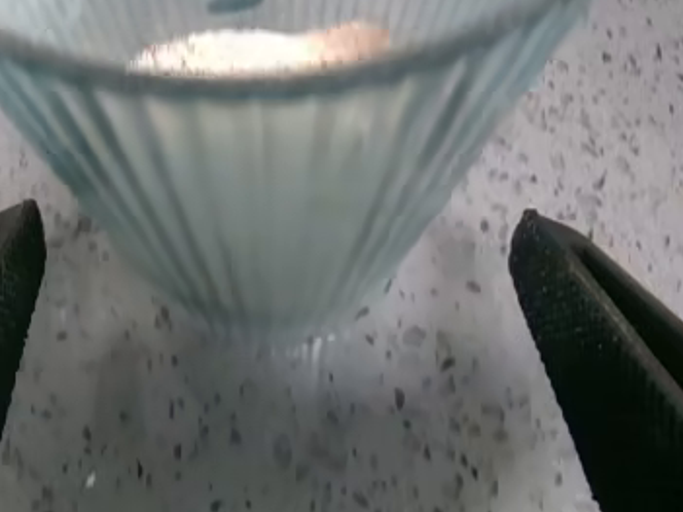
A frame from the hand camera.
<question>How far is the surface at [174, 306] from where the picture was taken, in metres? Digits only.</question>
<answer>0.150</answer>
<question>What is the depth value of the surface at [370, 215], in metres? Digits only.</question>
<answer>0.084</answer>
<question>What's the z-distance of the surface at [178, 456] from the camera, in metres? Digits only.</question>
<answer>0.138</answer>
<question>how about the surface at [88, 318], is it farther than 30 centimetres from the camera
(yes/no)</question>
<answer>no</answer>
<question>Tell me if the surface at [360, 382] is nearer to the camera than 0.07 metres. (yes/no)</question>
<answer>no</answer>
